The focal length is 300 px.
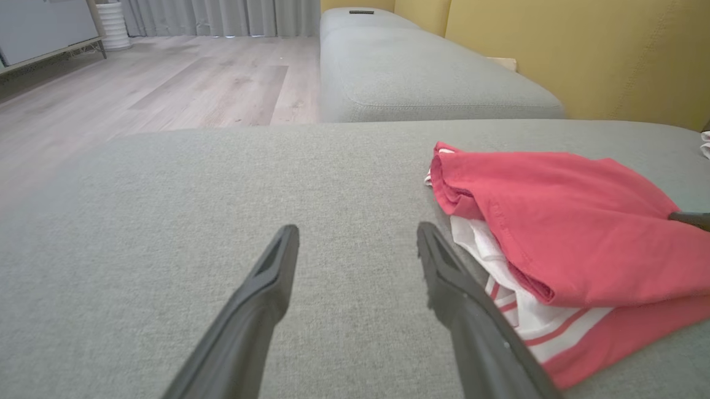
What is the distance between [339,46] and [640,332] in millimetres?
1131

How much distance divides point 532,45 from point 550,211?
0.903 m

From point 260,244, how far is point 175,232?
0.073 m

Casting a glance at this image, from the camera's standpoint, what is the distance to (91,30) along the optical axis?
220.2cm

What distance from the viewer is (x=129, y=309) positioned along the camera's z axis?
18.8 centimetres

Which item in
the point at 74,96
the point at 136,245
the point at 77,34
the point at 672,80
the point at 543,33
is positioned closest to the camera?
the point at 136,245

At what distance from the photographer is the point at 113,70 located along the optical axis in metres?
2.079

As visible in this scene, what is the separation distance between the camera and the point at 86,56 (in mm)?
2410

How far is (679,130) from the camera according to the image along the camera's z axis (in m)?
0.512

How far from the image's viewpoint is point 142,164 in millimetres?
338

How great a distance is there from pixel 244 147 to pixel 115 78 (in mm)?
2220

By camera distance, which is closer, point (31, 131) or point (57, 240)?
point (57, 240)

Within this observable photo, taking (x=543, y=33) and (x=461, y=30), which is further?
(x=461, y=30)

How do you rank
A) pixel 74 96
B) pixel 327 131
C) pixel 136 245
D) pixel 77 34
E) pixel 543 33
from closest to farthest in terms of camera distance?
pixel 136 245
pixel 327 131
pixel 543 33
pixel 74 96
pixel 77 34

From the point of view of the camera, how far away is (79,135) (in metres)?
1.231

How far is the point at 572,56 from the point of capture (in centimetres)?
73.9

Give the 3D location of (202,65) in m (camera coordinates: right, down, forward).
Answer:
(-1.126, -0.988, 2.205)

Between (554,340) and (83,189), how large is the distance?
42.4 cm

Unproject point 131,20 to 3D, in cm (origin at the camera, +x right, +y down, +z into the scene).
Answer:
(-241.4, -194.1, 316.4)

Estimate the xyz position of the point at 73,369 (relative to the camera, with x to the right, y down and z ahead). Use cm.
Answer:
(-16.0, 9.7, 15.9)

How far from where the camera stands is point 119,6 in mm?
2513

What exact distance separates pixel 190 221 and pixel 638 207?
37.4 centimetres

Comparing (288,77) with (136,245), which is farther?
(288,77)
